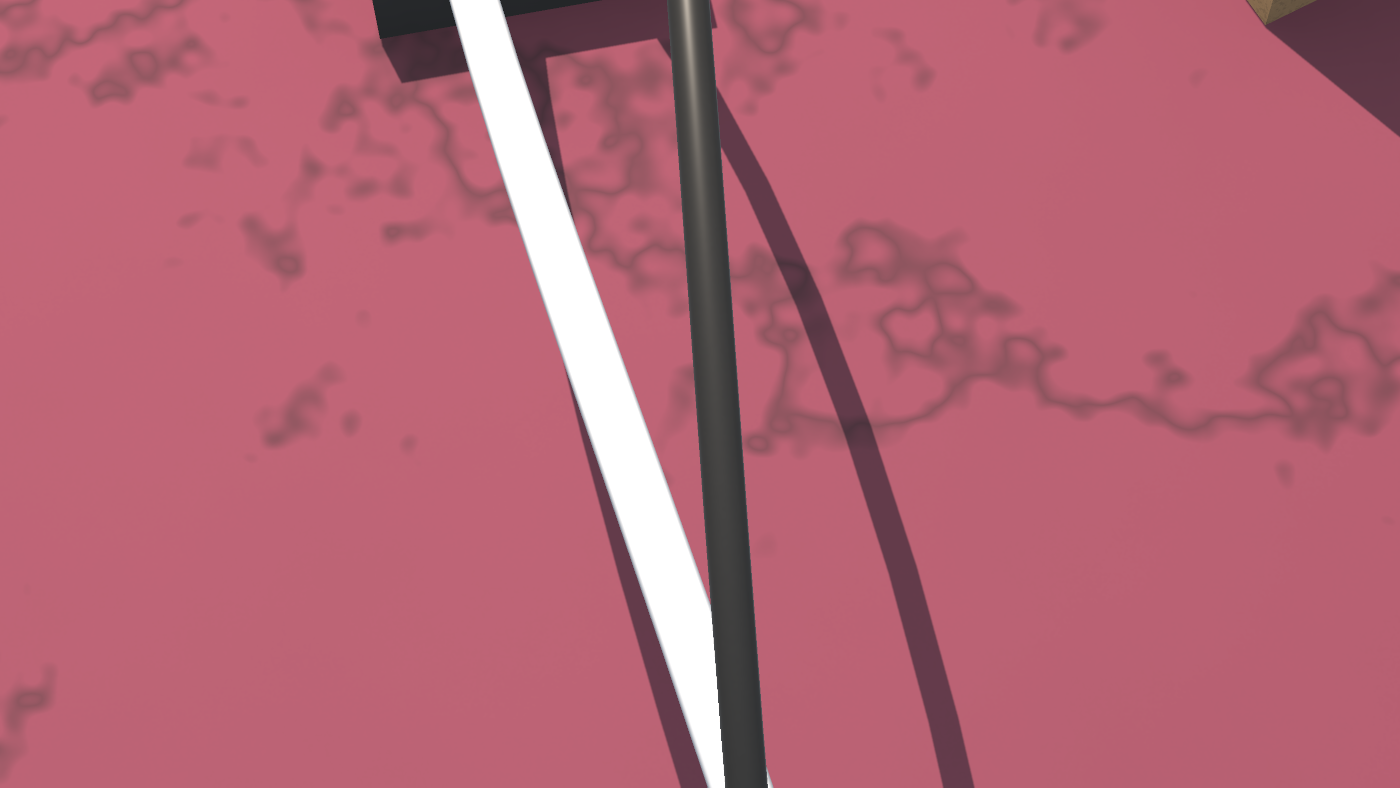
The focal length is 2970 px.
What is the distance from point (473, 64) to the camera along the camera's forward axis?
47.0cm

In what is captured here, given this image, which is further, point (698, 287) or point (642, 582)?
point (642, 582)

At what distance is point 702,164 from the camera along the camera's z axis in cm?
33.5

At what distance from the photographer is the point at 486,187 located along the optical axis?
628 mm

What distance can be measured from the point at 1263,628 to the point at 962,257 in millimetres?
100

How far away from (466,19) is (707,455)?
0.544 feet

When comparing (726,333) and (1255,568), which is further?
(1255,568)

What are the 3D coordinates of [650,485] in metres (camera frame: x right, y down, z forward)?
(-0.007, 0.012, 0.400)

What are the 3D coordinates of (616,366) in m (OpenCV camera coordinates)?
(-0.012, -0.004, 0.415)

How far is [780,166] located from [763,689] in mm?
117

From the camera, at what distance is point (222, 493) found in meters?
0.599

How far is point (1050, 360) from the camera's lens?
1.999 feet

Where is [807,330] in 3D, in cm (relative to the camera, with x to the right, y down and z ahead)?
(2.2, -1.3, 61.3)

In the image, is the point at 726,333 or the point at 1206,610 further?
the point at 1206,610

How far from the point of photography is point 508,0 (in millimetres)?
638

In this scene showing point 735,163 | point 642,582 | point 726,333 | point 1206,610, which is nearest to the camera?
point 726,333

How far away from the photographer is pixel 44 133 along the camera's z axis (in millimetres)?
634

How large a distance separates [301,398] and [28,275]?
0.065 metres

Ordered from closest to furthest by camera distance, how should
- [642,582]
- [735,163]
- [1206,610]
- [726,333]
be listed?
[726,333]
[642,582]
[1206,610]
[735,163]

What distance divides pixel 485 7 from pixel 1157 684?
198 mm

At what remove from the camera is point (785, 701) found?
579mm

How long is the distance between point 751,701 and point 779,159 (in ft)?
1.002

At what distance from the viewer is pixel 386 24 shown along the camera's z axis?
2.089 feet
